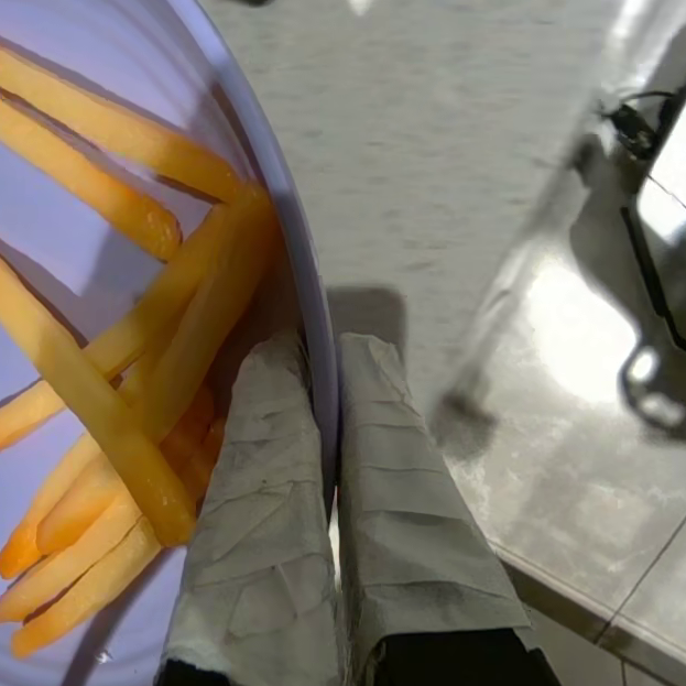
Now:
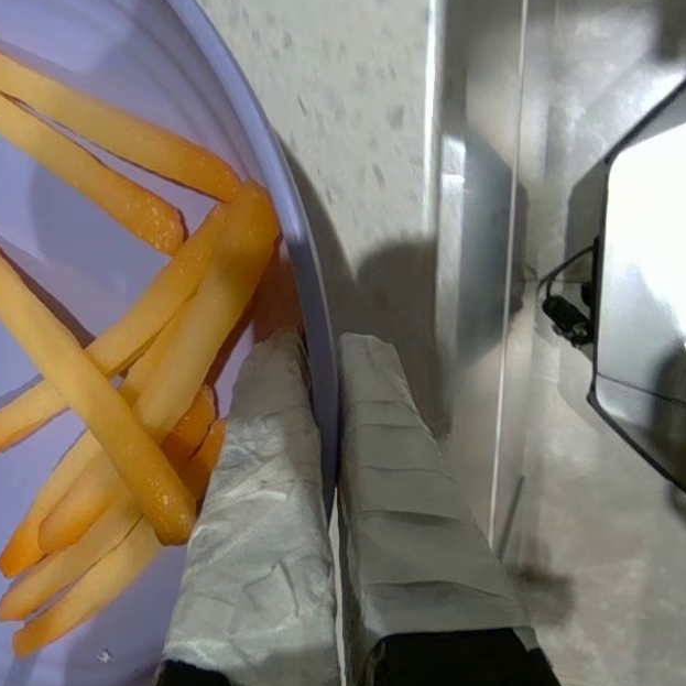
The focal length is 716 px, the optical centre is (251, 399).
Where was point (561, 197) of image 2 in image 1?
[664, 35]
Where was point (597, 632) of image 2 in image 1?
[497, 477]
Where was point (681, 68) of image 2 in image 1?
out of view
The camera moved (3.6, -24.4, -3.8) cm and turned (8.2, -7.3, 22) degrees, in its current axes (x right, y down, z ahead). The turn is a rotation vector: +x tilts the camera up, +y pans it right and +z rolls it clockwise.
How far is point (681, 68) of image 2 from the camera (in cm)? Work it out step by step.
Match in image 1: out of view, so can't triangulate
Estimated depth ≈ 81.9 cm
